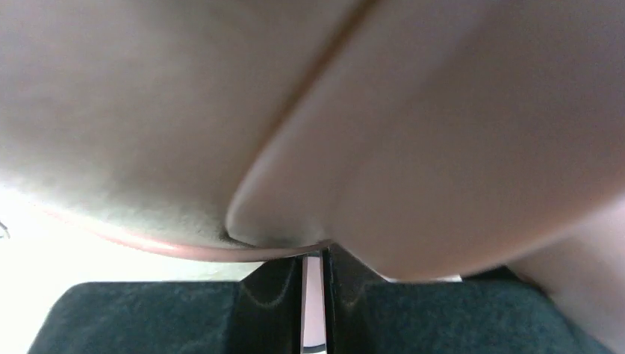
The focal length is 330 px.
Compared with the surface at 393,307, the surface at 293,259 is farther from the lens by 68 millimeters.
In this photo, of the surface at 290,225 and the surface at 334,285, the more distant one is the surface at 290,225.
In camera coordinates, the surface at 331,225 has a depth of 113 millimeters.
